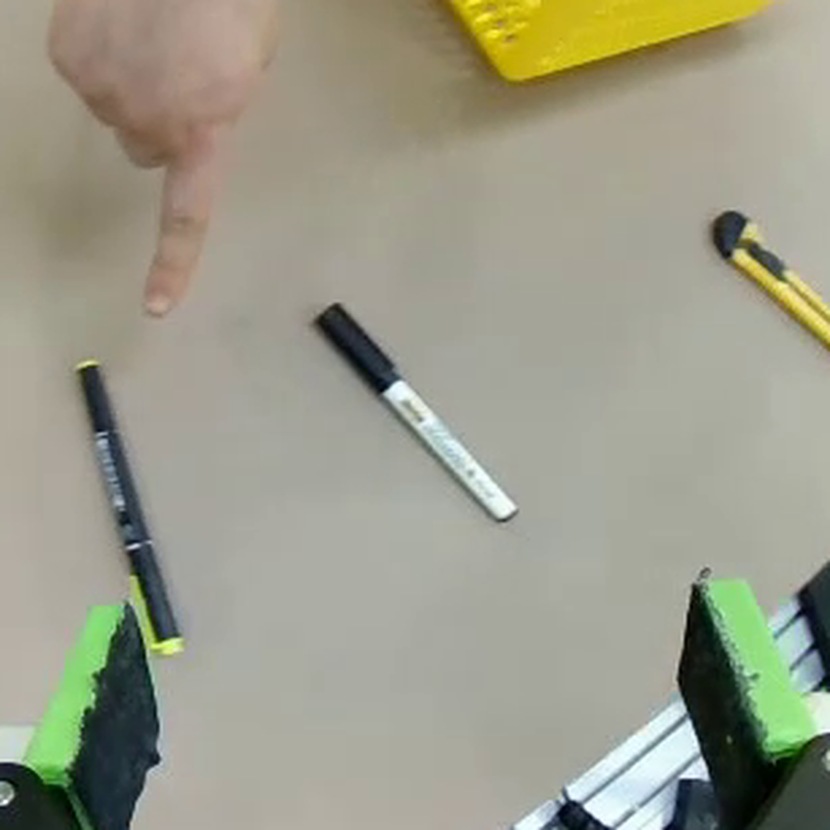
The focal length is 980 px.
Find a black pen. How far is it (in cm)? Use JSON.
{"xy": [109, 450], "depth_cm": 41.1}
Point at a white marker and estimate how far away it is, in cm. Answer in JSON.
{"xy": [369, 358], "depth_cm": 47.4}
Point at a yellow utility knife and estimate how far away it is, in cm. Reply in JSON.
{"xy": [742, 247], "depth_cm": 60.6}
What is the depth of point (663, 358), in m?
0.555
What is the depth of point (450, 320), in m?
0.512
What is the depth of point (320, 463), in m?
0.454
